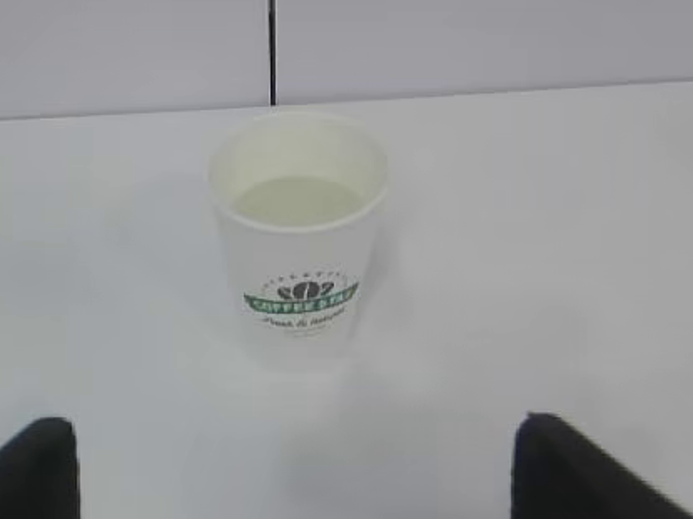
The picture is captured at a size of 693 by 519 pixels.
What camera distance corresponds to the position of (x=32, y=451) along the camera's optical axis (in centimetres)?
9.8

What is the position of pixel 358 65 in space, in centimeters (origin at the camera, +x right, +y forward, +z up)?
(0.8, 57.4, 13.5)

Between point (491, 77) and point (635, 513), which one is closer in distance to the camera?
point (635, 513)

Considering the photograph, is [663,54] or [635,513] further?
[663,54]

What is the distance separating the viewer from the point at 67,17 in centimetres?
50.8

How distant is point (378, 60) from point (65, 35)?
210 mm

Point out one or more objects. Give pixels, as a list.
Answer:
- paper cup (298, 239)

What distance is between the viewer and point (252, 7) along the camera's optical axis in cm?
52.9

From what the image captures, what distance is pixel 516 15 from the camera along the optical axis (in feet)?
1.88

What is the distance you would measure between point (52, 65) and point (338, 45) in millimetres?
190

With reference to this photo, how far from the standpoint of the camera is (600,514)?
0.296ft

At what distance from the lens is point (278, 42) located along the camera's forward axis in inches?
21.59

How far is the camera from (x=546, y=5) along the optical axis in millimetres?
574

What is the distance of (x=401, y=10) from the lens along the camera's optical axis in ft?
1.81

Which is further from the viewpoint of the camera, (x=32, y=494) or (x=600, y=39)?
(x=600, y=39)

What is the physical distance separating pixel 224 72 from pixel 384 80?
0.375ft

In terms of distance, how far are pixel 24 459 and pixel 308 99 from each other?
0.51 metres

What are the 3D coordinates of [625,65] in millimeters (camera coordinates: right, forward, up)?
(203, 622, 142)
